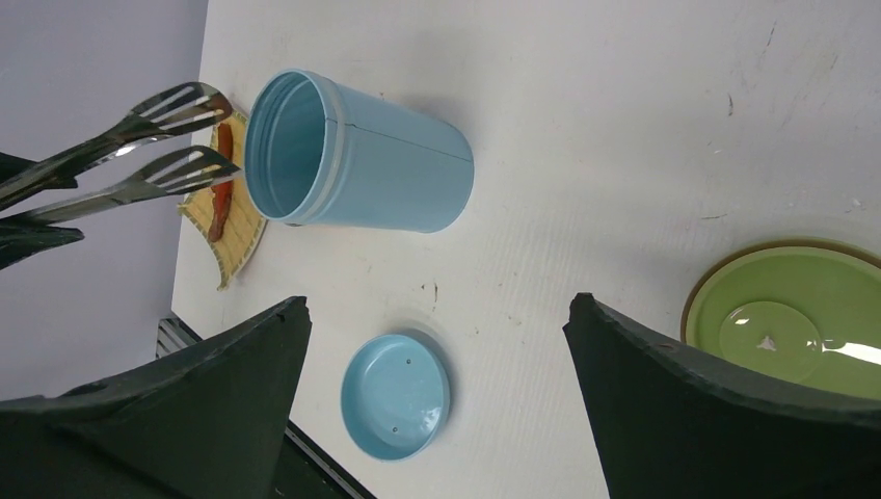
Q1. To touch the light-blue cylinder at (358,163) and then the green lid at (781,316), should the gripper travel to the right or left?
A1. right

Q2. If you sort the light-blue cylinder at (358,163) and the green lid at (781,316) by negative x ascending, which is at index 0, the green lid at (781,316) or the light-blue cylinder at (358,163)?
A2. the green lid

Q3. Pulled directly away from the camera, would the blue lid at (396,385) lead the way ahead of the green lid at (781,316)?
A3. yes

